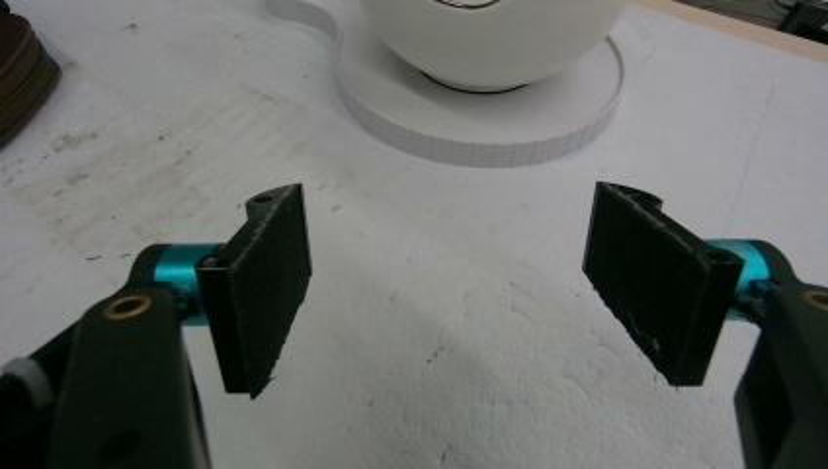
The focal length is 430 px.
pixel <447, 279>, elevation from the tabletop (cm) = 0.0
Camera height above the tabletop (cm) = 14.6
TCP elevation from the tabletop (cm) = 5.2
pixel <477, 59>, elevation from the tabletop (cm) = 4.3
